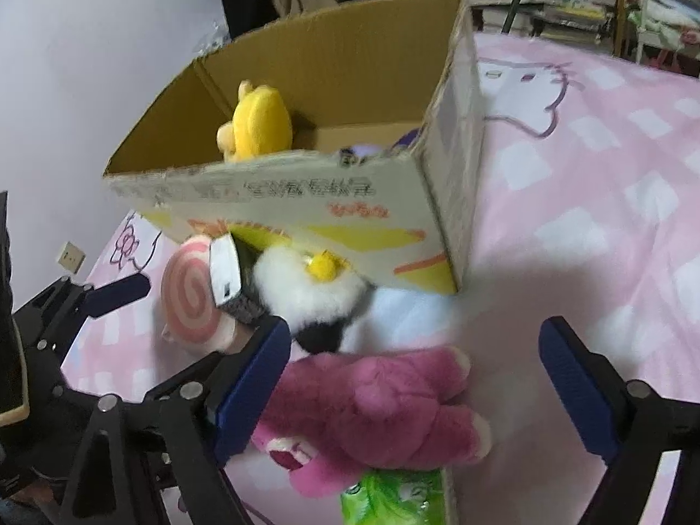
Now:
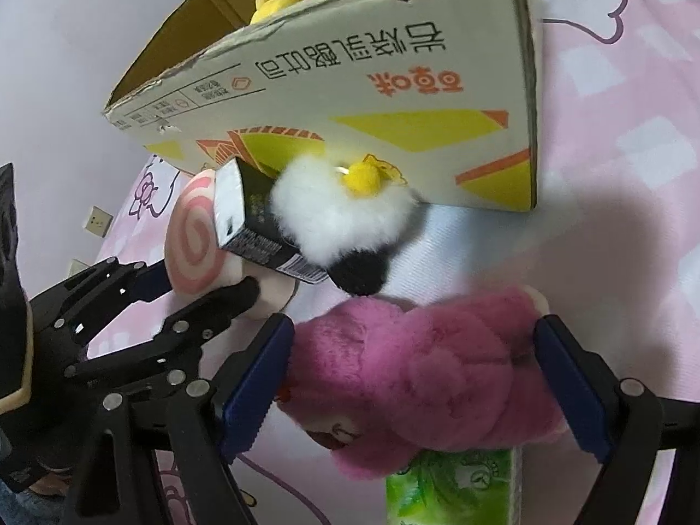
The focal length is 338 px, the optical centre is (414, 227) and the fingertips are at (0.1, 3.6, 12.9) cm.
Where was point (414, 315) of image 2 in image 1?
[362, 361]
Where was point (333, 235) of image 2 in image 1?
[299, 309]
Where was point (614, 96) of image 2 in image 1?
[540, 189]
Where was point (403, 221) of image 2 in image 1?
[354, 300]
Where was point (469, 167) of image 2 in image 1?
[402, 263]
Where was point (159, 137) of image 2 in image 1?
[154, 209]
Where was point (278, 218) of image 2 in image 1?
[258, 290]
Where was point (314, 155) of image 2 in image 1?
[285, 247]
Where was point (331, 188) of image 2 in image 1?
[298, 273]
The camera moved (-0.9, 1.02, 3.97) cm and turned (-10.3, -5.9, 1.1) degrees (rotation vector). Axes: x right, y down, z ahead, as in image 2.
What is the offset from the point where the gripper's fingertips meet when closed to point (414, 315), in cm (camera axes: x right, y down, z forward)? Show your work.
Match in image 1: (362, 361)
Lens distortion: too large to triangulate
Estimated depth ≈ 9.9 cm
Right of the camera = (x - centre x) × depth / focal length = (414 - 414) × 9.9 / 338 = 0.0 cm
Down from the camera = (y - centre y) × depth / focal length = (315 - 227) × 9.9 / 338 = 2.6 cm
Offset = (right, down, depth) - fingertips = (0.0, 2.6, 9.9) - (0.1, 3.6, 12.9) = (-0.1, -1.0, -3.0) cm
Between the fingers? maybe
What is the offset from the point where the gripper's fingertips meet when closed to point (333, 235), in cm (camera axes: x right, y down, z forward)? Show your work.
Match in image 1: (299, 309)
Lens distortion: too large to triangulate
Estimated depth ≈ 12.2 cm
Right of the camera = (x - centre x) × depth / focal length = (333 - 414) × 12.2 / 338 = -2.9 cm
Down from the camera = (y - centre y) × depth / focal length = (235 - 227) × 12.2 / 338 = 0.3 cm
Offset = (right, down, depth) - fingertips = (-2.9, 0.3, 12.2) - (0.1, 3.6, 12.9) = (-3.0, -3.3, -0.7) cm
Between the fingers? no
